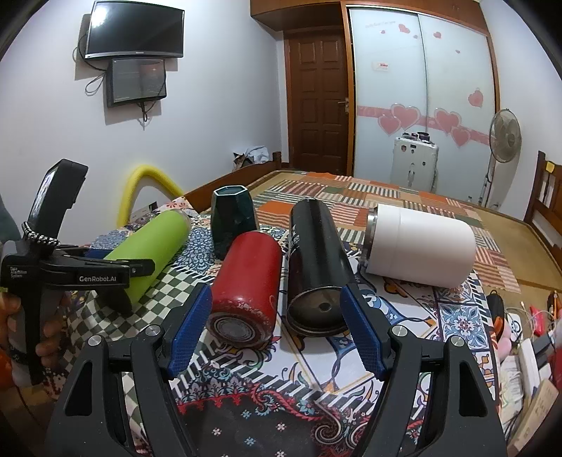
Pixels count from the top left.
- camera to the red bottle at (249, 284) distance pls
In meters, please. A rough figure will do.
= 0.16
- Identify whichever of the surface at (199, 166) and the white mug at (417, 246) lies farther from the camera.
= surface at (199, 166)
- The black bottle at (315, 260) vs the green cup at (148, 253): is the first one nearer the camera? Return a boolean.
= True
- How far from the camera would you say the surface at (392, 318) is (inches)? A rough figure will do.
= 7
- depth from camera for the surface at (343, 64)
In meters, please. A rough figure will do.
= 1.95
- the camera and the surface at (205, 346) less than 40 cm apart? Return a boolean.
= True
